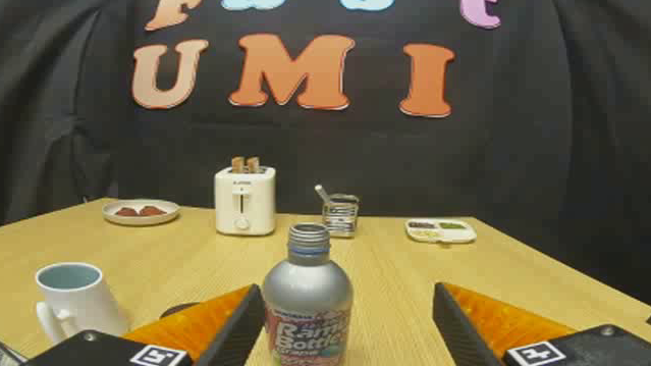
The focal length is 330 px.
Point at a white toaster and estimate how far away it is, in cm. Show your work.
Location: (246, 200)
Edge pixels: (215, 200), (274, 200)
Size in the image = 274 - 215 = 59 px
Physical size: about 12.9 cm
Distance from the camera = focal length * physical size / size in the image = 330 * 12.9 / 59 = 72.2 cm
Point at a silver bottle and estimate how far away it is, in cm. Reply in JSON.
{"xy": [307, 307], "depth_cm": 20.3}
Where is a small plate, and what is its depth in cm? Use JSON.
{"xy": [140, 211], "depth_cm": 73.1}
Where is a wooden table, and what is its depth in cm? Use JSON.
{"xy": [391, 365], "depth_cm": 25.5}
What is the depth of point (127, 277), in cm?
39.0
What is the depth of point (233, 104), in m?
0.945
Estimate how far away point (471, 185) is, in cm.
90.7
